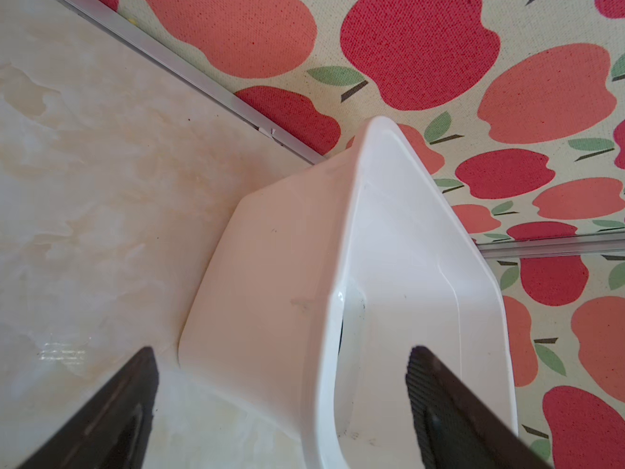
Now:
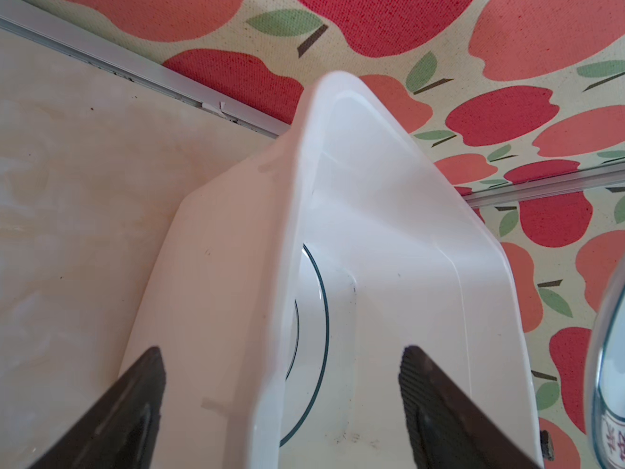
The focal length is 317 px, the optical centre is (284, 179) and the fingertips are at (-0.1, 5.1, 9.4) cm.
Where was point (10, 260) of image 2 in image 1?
[130, 217]
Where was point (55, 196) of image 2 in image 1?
[161, 178]
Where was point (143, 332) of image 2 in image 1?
[207, 293]
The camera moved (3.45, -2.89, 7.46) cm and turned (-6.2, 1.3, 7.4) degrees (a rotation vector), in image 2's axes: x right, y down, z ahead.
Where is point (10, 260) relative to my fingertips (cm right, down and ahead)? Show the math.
Same point in image 1: (130, 217)
Lens distortion: small
With the camera's turn undone = (130, 217) rotated by (6.2, -1.3, -7.4) degrees = (127, 203)
Disparity in x = 127 − 10 = 117 px
Pixels from centre = 127 − 284 = -157 px
Depth = (focal length × move right − pixels from centre × move ahead) ÷ disparity = (317 × 3.45 − (-157) × 7.46) ÷ 117 = (1093.65 − (-1171.22)) ÷ 117 = 2264.87 ÷ 117 = 19.4 cm
Right of the camera ≈ -16.8 cm
Down from the camera ≈ 4.6 cm
Offset = (right, down, depth) − fingertips = (-16.8, 4.6, 19.4) − (-0.1, 5.1, 9.4) = (-16.7, -0.5, 10.0) cm
Between the fingers? no
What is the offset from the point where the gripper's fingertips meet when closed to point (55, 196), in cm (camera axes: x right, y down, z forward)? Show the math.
Same point in image 1: (161, 178)
Lens distortion: small
With the camera's turn undone = (161, 178) rotated by (6.2, -1.3, -7.4) degrees = (151, 160)
Disparity in x = 151 − 55 = 96 px
Pixels from centre = 151 − 284 = -133 px
Depth = (focal length × move right − pixels from centre × move ahead) ÷ disparity = (317 × 3.45 − (-133) × 7.46) ÷ 96 = (1093.65 − (-992.18)) ÷ 96 = 2085.83 ÷ 96 = 21.7 cm
Right of the camera = (x − centre x) × depth ÷ focal length = (55 − 284) × 21.7 ÷ 317 = -15.7 cm
Down from the camera = (y − centre y) × depth ÷ focal length = (196 − 179) × 21.7 ÷ 317 = 1.2 cm
Offset = (right, down, depth) − fingertips = (-15.7, 1.2, 21.7) − (-0.1, 5.1, 9.4) = (-15.6, -3.9, 12.3) cm
Between the fingers? no
